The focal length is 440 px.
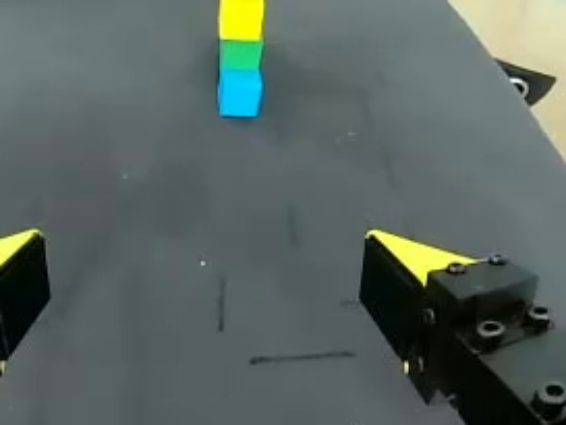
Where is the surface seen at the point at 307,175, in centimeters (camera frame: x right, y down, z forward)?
(1.8, -2.6, 31.2)

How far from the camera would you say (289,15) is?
0.46 meters

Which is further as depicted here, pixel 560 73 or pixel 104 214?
pixel 560 73

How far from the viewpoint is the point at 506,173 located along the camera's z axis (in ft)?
1.14

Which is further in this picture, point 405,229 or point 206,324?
point 405,229

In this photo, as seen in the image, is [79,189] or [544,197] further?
[544,197]

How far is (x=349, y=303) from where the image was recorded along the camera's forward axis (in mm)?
256

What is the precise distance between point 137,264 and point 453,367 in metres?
0.20

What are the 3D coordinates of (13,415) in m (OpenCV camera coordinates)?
(-0.124, 0.114, 0.174)

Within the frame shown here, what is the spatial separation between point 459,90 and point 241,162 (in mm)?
250

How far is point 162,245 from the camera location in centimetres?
25.7

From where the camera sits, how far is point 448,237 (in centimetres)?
29.7

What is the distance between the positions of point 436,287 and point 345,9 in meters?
0.48

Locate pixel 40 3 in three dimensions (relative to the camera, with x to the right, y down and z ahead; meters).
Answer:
(-0.271, -0.222, 0.393)

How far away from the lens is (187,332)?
0.23 meters

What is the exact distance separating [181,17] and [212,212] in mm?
251

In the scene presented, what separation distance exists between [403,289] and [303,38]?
386 millimetres

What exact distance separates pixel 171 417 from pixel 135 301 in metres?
0.07

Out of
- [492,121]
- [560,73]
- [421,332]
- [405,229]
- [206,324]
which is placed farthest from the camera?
[560,73]

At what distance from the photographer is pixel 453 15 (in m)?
0.53

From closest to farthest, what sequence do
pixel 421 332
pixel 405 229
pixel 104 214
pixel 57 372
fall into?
pixel 421 332
pixel 57 372
pixel 104 214
pixel 405 229

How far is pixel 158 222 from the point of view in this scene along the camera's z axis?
0.873 ft

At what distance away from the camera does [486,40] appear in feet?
7.10
